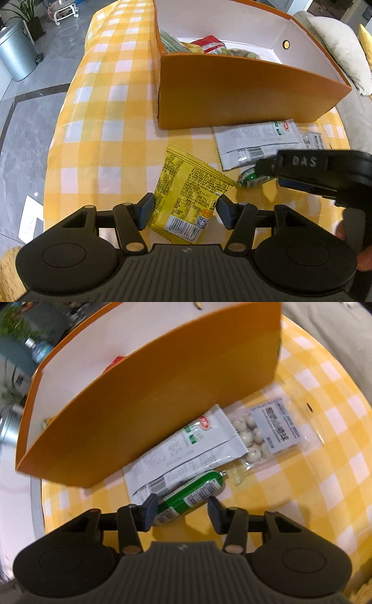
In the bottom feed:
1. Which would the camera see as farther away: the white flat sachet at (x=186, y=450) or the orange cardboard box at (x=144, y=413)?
the white flat sachet
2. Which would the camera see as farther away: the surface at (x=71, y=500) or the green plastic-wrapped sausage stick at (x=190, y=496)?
the surface at (x=71, y=500)
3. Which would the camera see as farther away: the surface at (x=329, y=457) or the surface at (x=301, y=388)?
the surface at (x=301, y=388)
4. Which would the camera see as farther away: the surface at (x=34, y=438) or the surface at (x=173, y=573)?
the surface at (x=34, y=438)
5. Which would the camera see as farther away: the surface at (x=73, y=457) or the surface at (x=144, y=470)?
the surface at (x=144, y=470)
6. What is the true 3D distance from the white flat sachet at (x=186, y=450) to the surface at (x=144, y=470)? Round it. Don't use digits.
five centimetres
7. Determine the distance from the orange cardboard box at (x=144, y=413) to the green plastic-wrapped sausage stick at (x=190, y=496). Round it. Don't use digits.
eight centimetres
